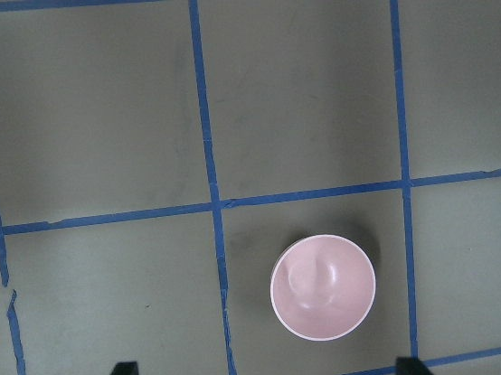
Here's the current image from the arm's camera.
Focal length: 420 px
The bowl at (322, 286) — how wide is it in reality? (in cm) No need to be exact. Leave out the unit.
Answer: 12
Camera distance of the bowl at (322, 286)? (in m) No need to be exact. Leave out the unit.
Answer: 0.51
